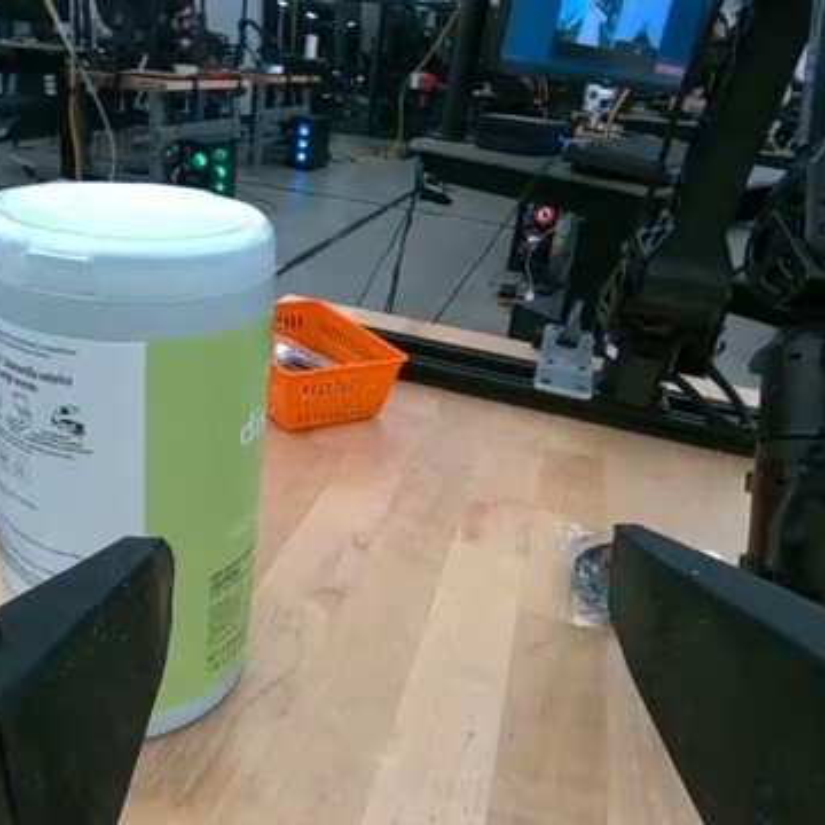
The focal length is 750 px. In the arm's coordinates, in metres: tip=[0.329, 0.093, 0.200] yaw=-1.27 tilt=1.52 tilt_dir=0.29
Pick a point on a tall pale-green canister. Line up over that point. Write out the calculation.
Tall pale-green canister: pixel (124, 436)
Spot straight below the gripper: below the image
Error right in the image ≈ -0.071 m
Error up in the image ≈ 0.132 m
Image right, in the arm's axes = (cos(yaw), sin(yaw)) = (cos(-1.27), sin(-1.27)) = (0.296, -0.955)
Image up, in the arm's axes = (-sin(yaw), cos(yaw)) = (0.955, 0.296)
Move = error right × image right + error up × image up = -0.071 × (0.296, -0.955) + 0.132 × (0.955, 0.296) = (0.105, 0.107) m
Target = tip + move = (0.329, 0.093) + (0.105, 0.107) = (0.434, 0.200) m
Distance to move = √(0.105² + 0.107²) = 0.150 m
Lined up before the move (within 0.02 m)? 0.150 ≥ 0.02, so no
